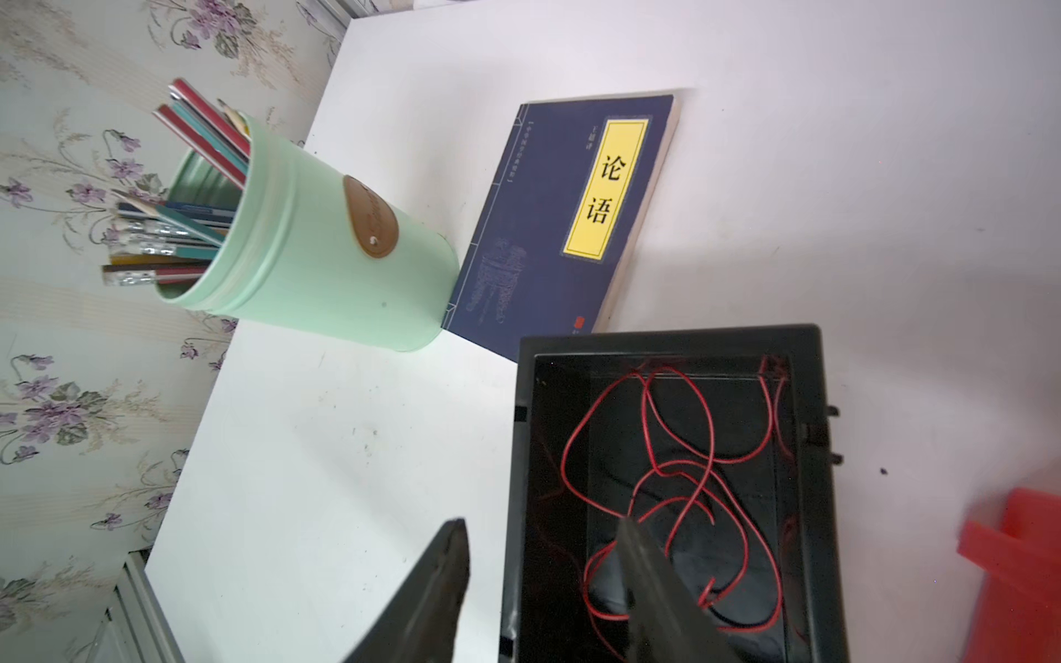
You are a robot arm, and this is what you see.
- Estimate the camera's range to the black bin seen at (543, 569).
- ~6.9 in.
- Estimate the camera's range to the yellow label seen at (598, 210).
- ~9.9 in.
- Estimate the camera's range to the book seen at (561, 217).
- ~10.4 in.
